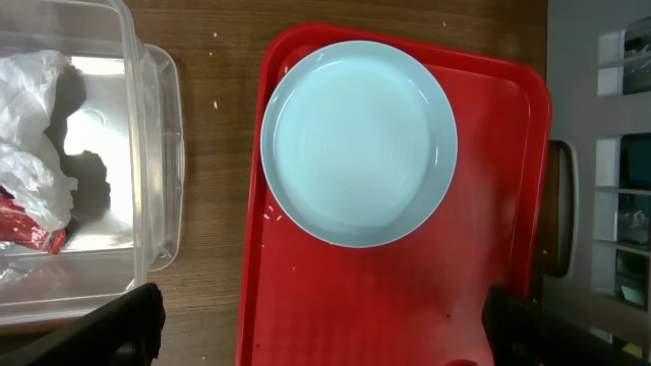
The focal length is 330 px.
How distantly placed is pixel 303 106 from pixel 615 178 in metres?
0.296

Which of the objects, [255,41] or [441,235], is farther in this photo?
[441,235]

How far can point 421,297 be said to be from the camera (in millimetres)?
345

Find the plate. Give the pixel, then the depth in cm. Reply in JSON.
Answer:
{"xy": [358, 142], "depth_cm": 31.6}

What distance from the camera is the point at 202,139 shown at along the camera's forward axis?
29.3 centimetres

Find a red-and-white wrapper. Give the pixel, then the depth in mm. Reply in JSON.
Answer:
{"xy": [24, 229], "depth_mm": 249}

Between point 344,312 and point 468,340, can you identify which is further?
point 468,340

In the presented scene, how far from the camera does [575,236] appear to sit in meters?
0.338

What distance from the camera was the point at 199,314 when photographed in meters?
0.302

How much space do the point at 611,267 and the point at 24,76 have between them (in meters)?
0.514

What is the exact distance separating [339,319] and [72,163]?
0.904ft

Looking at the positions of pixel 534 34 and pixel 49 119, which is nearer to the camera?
pixel 49 119

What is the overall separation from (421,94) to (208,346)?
1.030ft

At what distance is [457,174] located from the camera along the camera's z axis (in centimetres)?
34.5

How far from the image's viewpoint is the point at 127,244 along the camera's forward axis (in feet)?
0.925

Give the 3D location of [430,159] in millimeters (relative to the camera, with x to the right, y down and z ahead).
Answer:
(106, -25, 333)

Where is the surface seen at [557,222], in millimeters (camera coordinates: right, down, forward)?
(267, 44, 376)

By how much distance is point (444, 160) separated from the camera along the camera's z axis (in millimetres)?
329

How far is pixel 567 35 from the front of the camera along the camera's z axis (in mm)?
339
